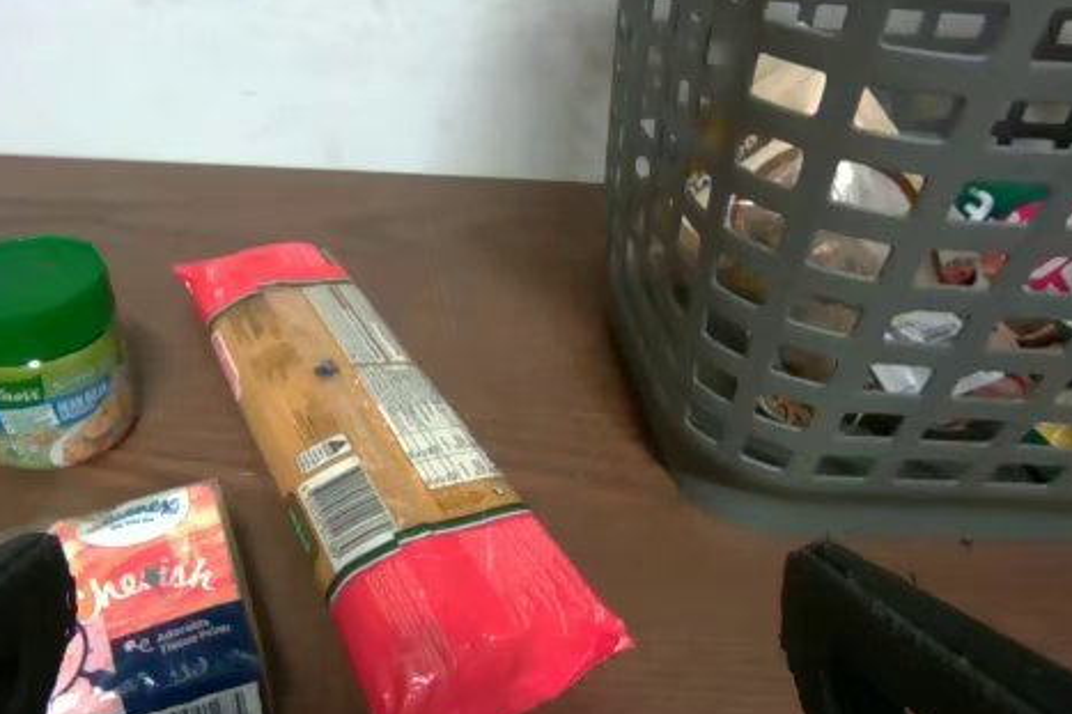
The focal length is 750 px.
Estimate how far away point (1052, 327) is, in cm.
24.9
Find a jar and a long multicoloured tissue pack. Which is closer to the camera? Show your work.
Jar: pixel (21, 290), depth ≈ 29.0 cm
Long multicoloured tissue pack: pixel (164, 657), depth ≈ 20.1 cm
Comparison: 20.1 < 29.0
Answer: long multicoloured tissue pack
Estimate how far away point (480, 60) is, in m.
0.57
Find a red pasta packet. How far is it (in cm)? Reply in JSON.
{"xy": [476, 621], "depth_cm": 23.9}
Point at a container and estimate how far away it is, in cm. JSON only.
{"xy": [1027, 83], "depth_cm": 19.1}
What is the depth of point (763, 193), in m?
0.24
